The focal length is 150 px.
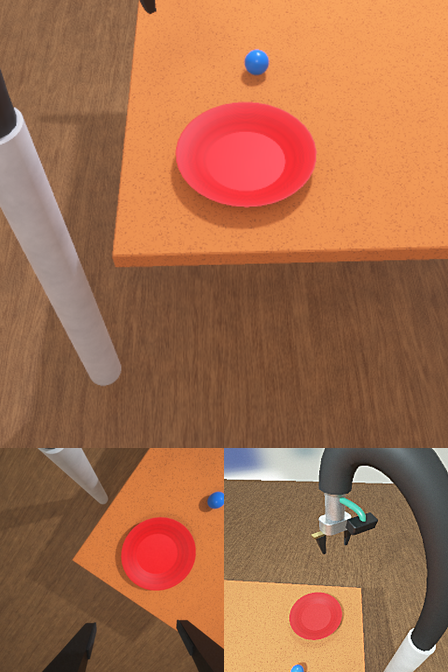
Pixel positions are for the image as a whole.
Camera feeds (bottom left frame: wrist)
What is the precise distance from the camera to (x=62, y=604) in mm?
1544

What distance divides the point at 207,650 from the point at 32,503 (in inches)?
60.21

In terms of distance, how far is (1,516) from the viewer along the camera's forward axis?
4.509ft

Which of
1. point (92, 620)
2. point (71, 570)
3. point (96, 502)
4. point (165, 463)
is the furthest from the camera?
point (92, 620)

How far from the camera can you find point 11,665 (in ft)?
5.80

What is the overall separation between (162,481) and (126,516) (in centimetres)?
12.5

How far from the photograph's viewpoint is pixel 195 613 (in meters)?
0.45

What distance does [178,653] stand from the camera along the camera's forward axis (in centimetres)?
161.0

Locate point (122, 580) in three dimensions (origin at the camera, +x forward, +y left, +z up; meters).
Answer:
(0.439, -0.030, -0.059)

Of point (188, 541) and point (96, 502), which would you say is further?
point (96, 502)

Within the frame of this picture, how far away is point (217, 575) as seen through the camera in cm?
41.6

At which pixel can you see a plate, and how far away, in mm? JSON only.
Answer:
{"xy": [158, 553], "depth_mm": 409}

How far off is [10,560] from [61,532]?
0.55 meters

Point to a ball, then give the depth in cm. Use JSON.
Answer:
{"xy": [216, 500], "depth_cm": 33.5}

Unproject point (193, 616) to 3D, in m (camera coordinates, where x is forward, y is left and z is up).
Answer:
(0.453, -0.258, -0.178)

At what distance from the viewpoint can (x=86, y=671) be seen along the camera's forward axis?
5.699 feet

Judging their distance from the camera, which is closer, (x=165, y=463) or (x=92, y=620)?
(x=165, y=463)

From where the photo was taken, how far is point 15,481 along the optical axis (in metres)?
1.30

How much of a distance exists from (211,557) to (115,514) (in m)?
0.30
